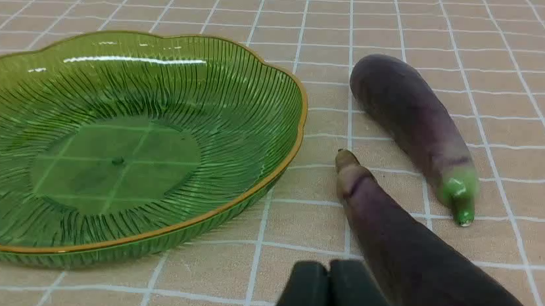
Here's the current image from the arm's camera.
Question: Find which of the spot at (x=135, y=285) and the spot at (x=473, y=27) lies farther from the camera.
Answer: the spot at (x=473, y=27)

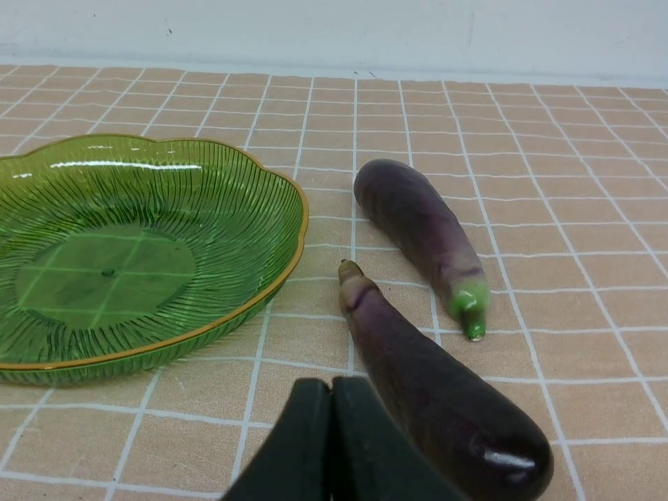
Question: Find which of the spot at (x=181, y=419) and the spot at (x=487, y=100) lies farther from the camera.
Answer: the spot at (x=487, y=100)

